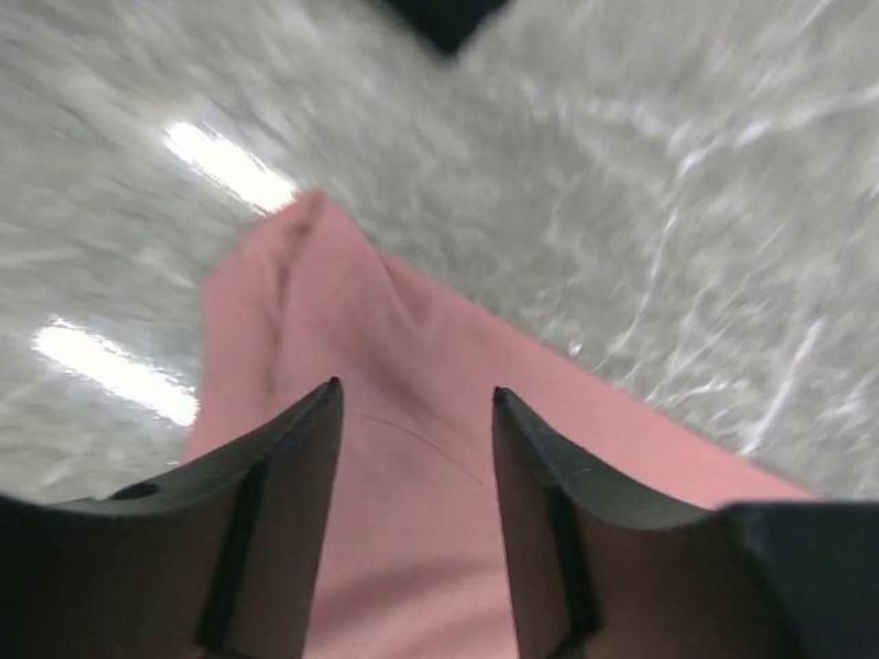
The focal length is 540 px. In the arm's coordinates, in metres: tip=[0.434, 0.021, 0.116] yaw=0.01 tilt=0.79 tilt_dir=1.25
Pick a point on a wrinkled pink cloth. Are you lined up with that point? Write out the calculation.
Wrinkled pink cloth: at (306, 305)
Where the gripper would land, going straight down: (356, 339)
Offset right in the image ≈ -0.022 m
Offset up in the image ≈ 0.016 m
Image right, in the arm's axes = (cos(yaw), sin(yaw)) = (cos(0.01), sin(0.01)) = (1.000, 0.010)
Image up, in the arm's axes = (-sin(yaw), cos(yaw)) = (-0.010, 1.000)
Move = offset right * image right + offset up * image up = -0.022 * (1.000, 0.010) + 0.016 * (-0.010, 1.000) = (-0.022, 0.016) m
Goal = tip + move = (0.434, 0.021) + (-0.022, 0.016) = (0.412, 0.037) m
Length of the move = sqrt((-0.022)^2 + 0.016^2) = 0.027 m
Lined up (within 0.02 m)? 0.027 >= 0.02, so no
